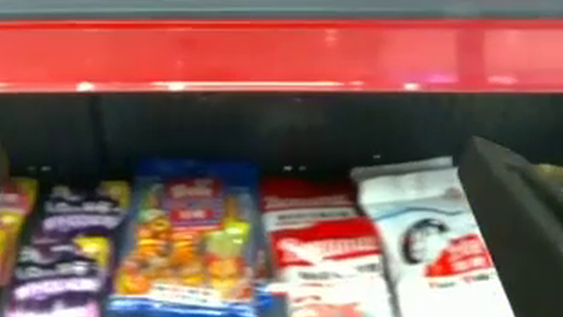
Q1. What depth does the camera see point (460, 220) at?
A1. The camera is 735 millimeters from point (460, 220).

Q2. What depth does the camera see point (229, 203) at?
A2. The camera is 731 millimeters from point (229, 203).

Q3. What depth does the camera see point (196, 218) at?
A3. The camera is 705 millimeters from point (196, 218).

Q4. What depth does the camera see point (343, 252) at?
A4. The camera is 685 millimeters from point (343, 252).

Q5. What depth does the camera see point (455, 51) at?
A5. The camera is 355 millimeters from point (455, 51).

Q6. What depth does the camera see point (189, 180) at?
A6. The camera is 746 millimeters from point (189, 180).

